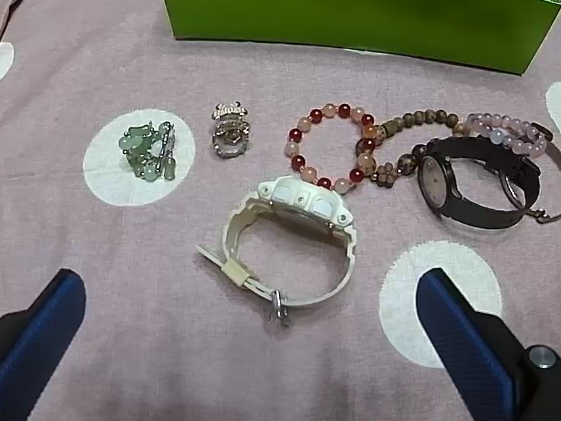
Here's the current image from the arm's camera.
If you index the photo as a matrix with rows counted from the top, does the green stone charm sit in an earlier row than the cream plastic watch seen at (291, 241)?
yes
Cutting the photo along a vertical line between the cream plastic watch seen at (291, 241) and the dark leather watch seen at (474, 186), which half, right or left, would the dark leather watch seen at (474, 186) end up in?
right
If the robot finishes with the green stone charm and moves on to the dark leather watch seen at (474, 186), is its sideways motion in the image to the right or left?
right
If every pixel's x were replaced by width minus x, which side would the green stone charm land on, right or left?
right
